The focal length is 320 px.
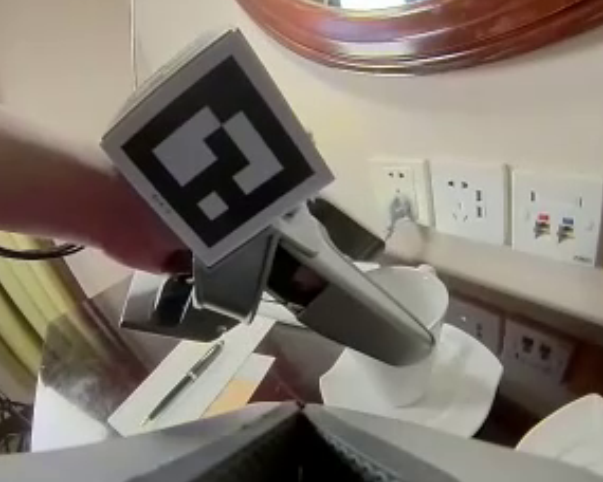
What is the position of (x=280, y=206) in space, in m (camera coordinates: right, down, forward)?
(-0.008, -0.013, 0.117)

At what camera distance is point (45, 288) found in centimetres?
100.4

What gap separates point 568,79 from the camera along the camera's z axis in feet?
0.638

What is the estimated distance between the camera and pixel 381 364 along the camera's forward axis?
0.208 m

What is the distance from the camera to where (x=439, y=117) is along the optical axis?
0.313m

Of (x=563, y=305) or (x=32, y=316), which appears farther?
(x=32, y=316)

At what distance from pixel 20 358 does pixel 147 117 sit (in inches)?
60.60

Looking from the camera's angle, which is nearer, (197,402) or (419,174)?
(197,402)

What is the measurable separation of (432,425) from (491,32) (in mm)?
316

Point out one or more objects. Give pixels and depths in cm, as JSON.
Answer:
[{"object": "white saucer", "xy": [449, 381], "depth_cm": 24.4}]

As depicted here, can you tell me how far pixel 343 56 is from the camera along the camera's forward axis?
0.344 meters

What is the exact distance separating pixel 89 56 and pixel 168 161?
1269 millimetres

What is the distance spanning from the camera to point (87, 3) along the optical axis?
0.869 metres

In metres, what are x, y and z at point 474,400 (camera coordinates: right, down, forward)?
(0.138, 0.127, 0.220)

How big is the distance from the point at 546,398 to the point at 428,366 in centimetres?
11.3

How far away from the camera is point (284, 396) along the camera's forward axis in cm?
29.4

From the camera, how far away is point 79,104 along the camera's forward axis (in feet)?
3.117

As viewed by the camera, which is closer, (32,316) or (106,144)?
(106,144)
